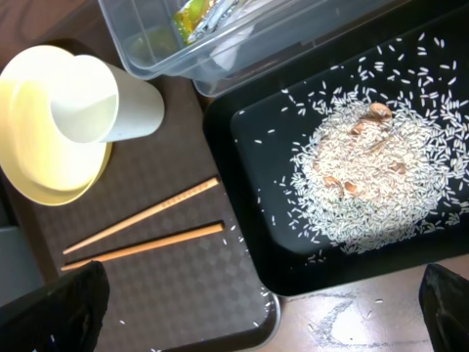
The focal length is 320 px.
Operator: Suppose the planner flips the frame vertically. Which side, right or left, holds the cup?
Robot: Left
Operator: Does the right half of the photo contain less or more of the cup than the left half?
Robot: Less
